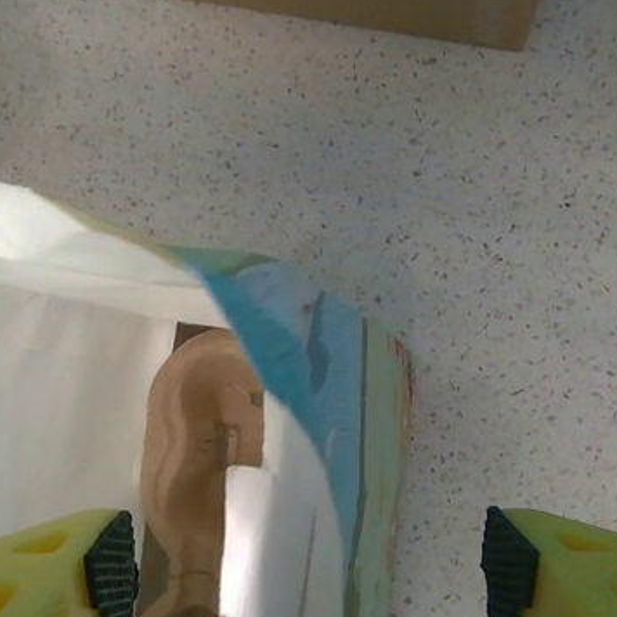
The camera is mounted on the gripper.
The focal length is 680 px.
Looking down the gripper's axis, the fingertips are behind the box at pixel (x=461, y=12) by 28 cm.
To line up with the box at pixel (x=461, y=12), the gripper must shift right.
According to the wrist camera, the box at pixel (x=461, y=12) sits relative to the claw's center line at 5 cm up.
